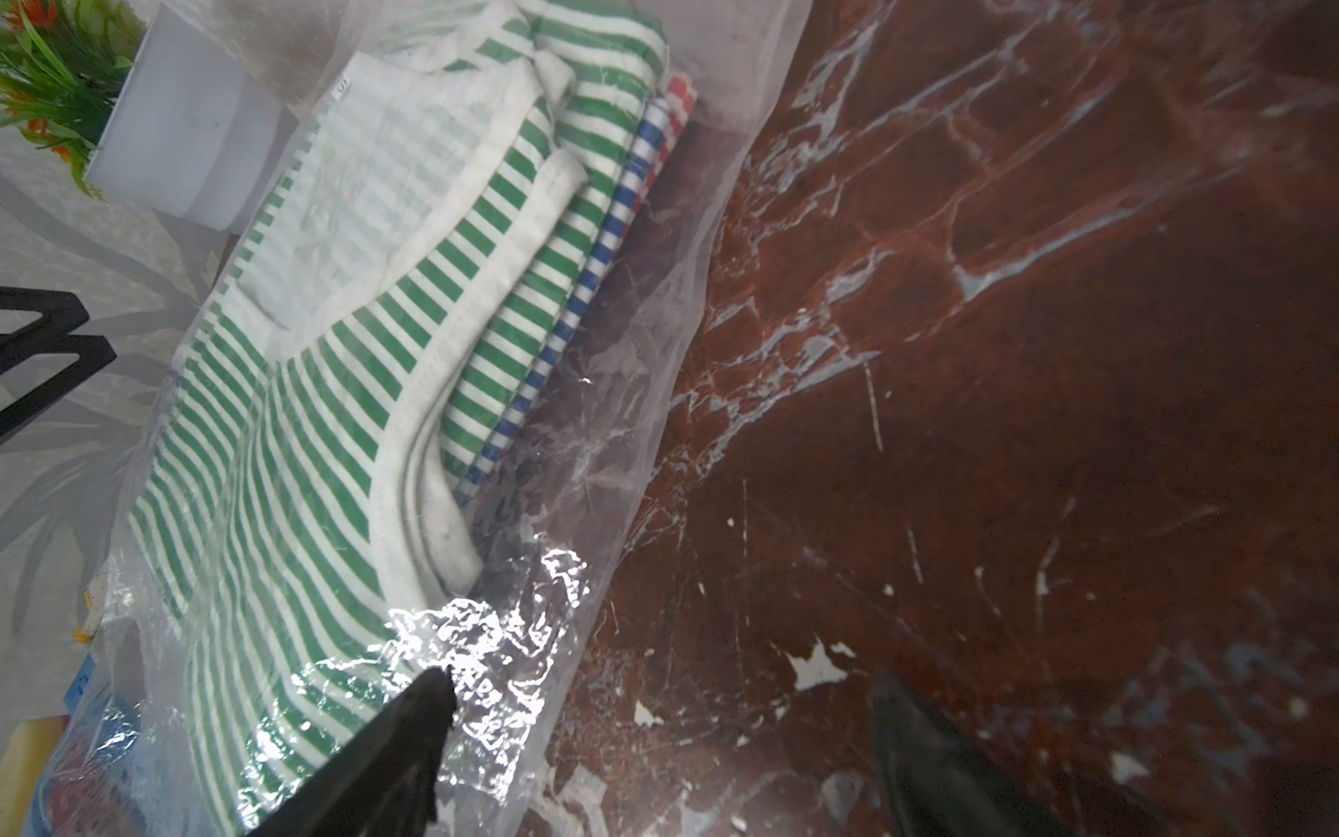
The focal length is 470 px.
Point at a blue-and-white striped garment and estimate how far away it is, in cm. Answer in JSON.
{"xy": [653, 129], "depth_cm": 15.5}
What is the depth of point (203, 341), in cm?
22.5
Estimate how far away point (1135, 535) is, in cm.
8.6
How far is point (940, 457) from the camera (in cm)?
10.6
